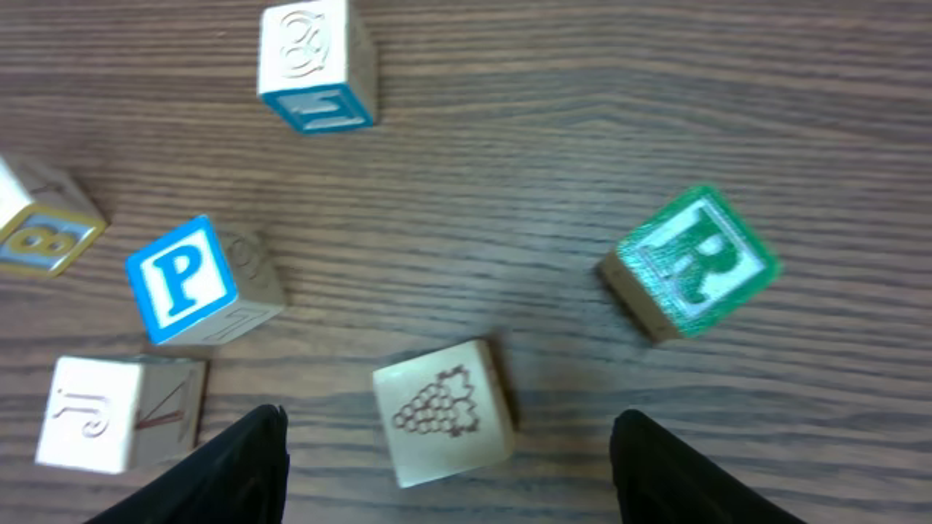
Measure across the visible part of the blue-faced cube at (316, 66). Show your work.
Actual span ≈ 3.8 cm
Opposite edges: (259, 66), (376, 66)
Span in pixels = 376 − 259 = 117 px
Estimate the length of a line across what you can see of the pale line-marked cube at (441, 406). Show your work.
Actual span ≈ 2.9 cm
Opposite edges: (427, 356), (460, 472)
Span in pixels = √((460 − 427)² + (472 − 356)²) = 121 px
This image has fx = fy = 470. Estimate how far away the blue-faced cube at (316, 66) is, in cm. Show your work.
Distance from the camera = focal length × actual span ÷ span in pixels = 470 × 3.8 ÷ 117 = 15.3 cm
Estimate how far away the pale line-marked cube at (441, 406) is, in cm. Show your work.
Distance from the camera = focal length × actual span ÷ span in pixels = 470 × 2.9 ÷ 121 = 11.3 cm
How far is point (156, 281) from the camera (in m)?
0.138
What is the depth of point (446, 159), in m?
0.163
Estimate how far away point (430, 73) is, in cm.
16.9
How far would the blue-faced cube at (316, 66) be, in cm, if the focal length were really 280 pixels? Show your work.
Distance from the camera = focal length × actual span ÷ span in pixels = 280 × 3.8 ÷ 117 = 9.1 cm
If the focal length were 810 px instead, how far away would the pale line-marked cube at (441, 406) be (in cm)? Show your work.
Distance from the camera = focal length × actual span ÷ span in pixels = 810 × 2.9 ÷ 121 = 19.4 cm
